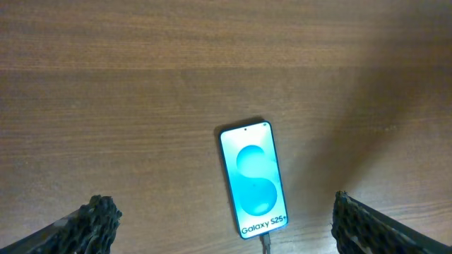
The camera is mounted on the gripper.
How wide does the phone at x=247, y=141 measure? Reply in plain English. For the phone at x=247, y=141, the width is 7.5 centimetres.
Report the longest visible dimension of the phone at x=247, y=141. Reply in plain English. The span of the phone at x=247, y=141 along its longest direction is 15.4 centimetres.
